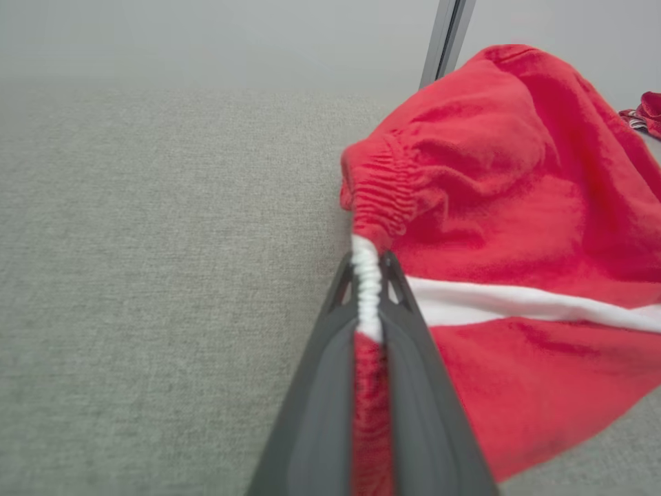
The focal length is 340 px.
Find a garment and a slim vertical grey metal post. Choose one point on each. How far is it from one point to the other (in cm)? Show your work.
Garment: pixel (582, 293), depth ≈ 16.9 cm
Slim vertical grey metal post: pixel (447, 29), depth ≈ 63.0 cm
Difference across the image ≈ 41.9 cm
Depth difference = 63.0 − 16.9 = 46.1 cm
Straight-line distance = √(difference across the image² + depth difference²) = √(41.9² + 46.1²) = 62.3 cm
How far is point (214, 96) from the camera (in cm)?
31.6
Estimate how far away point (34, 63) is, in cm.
54.3
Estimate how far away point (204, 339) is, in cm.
13.7
